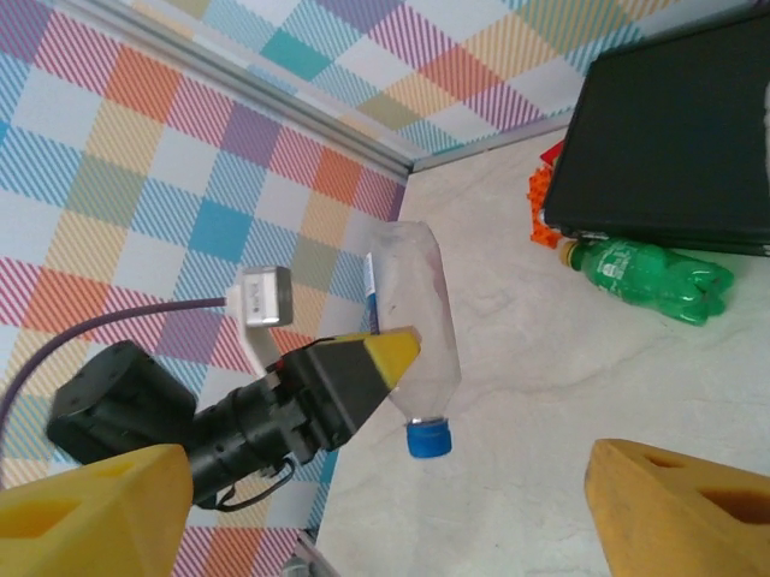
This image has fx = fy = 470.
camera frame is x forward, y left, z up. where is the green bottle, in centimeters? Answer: (41.5, -24.3, 1.2)
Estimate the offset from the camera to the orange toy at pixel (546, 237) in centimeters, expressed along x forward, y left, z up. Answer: (57.4, -20.4, 6.4)
